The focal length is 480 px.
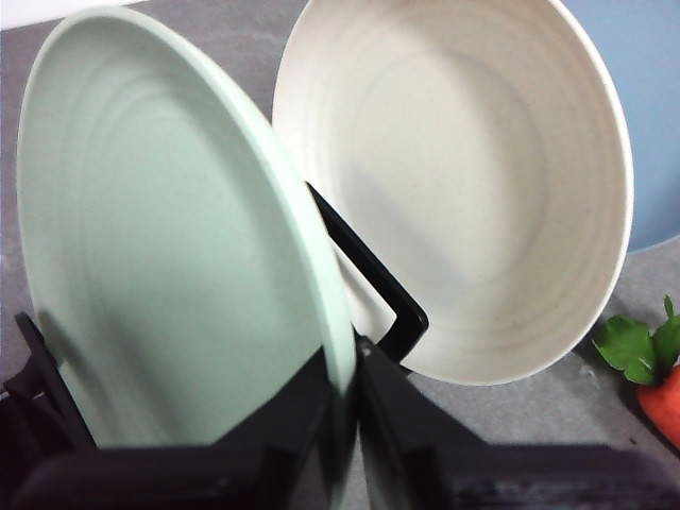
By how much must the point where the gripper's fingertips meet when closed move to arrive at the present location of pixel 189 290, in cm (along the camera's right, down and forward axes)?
(-5.3, -1.5, 3.0)

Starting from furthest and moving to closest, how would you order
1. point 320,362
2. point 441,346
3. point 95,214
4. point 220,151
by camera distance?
point 441,346 → point 95,214 → point 220,151 → point 320,362

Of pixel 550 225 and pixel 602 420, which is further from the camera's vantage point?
pixel 602 420

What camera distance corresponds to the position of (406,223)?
0.891 ft

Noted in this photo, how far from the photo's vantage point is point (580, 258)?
18.3cm

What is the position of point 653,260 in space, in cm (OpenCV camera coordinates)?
(24.1, 0.4, 38.2)

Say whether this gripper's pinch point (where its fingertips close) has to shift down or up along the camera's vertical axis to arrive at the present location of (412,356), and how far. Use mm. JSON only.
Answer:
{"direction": "down", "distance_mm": 29}

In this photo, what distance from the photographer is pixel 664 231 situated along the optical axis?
0.29 metres

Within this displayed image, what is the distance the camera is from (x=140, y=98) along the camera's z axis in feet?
0.51

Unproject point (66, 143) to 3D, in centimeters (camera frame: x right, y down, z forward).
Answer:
(-10.8, -4.3, 18.7)

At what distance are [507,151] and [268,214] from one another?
0.12 m

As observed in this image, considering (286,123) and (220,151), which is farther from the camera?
(286,123)

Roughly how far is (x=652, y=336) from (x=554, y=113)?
0.21 m

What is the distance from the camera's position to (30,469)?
226 mm

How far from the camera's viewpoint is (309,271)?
0.10m

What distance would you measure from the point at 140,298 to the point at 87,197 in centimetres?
4.7

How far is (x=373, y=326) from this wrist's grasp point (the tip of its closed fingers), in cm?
14.8

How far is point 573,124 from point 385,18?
4.18 inches

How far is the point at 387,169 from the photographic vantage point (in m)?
0.27

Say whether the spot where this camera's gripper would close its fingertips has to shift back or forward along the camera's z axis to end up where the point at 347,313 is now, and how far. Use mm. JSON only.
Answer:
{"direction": "back", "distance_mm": 29}

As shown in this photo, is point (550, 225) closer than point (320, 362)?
No

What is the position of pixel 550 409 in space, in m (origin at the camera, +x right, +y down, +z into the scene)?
(0.127, 0.096, 0.304)

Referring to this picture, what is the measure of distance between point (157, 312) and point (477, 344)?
148 millimetres

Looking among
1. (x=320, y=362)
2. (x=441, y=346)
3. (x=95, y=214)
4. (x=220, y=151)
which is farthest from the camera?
(x=441, y=346)

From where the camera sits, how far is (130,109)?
16.1cm

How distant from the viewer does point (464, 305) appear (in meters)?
0.25

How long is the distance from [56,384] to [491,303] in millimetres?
197
